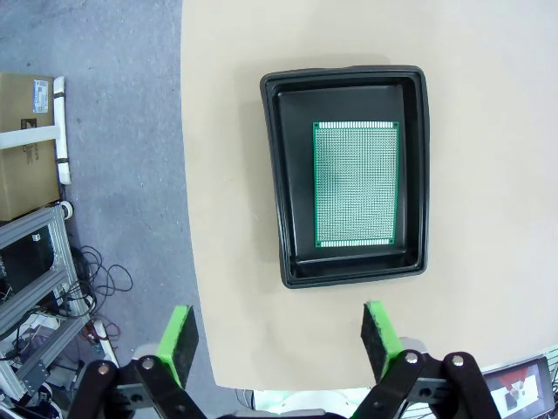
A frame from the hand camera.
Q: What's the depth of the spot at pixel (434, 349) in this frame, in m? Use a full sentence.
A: The distance between the lens and the spot at pixel (434, 349) is 0.343 m.
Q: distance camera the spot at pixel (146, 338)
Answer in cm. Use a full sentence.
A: Relative to the camera, the spot at pixel (146, 338) sits at a depth of 143.7 cm.
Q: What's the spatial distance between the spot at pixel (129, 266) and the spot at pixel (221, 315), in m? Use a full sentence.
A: As the crow flies, the spot at pixel (129, 266) to the spot at pixel (221, 315) is 1.167 m.
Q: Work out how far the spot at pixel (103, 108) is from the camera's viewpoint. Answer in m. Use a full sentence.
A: The distance from the camera to the spot at pixel (103, 108) is 1.108 m.
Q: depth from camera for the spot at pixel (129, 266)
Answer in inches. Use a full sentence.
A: The spot at pixel (129, 266) has a depth from the camera of 51.7 in.
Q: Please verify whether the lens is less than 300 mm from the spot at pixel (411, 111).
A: Yep
